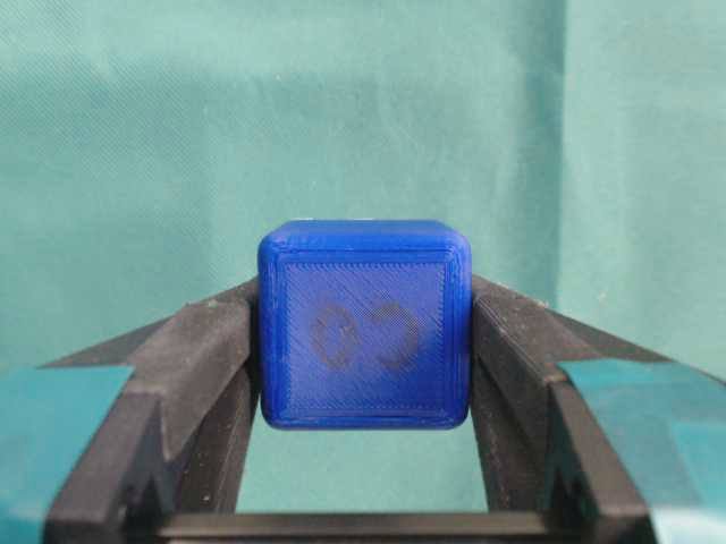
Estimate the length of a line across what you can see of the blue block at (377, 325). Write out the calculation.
Real size ≈ 4.0 cm
Opposite edges: (259, 325), (470, 325)
Size in pixels = 470 - 259 = 211 px
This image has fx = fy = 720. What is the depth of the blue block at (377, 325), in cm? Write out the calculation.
Distance from the camera = focal length * real size / size in pixels = 720 * 4.0 / 211 = 13.6 cm
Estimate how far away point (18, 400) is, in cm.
9.0
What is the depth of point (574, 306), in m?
0.26
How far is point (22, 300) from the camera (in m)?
0.26
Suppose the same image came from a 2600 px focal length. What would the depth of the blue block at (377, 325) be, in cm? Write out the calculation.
Distance from the camera = focal length * real size / size in pixels = 2600 * 4.0 / 211 = 49.3 cm
